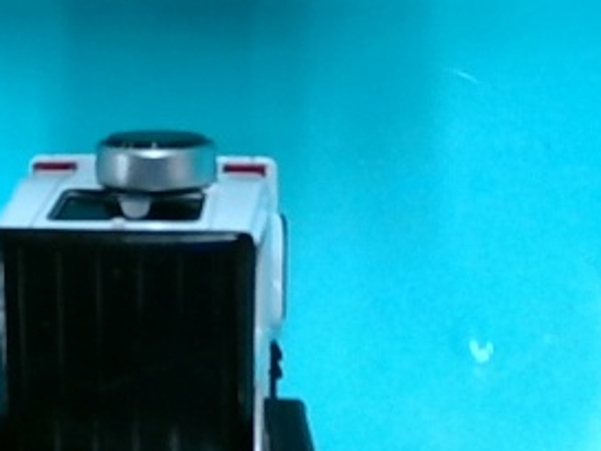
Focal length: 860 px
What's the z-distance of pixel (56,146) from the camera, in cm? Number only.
26.1

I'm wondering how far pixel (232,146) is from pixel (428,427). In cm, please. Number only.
9.8

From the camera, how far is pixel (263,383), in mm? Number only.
153

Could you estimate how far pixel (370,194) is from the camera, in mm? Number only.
251

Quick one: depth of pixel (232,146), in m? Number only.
0.254

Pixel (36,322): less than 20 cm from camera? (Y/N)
Y.

